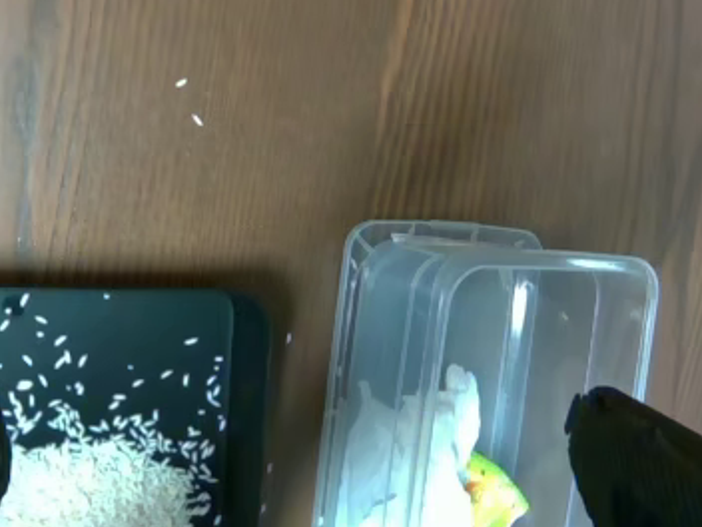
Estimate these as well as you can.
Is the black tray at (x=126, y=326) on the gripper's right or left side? Left.
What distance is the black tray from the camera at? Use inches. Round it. 14 inches.
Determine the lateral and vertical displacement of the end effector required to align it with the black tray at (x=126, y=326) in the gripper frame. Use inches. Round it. 3 inches left / 6 inches down.
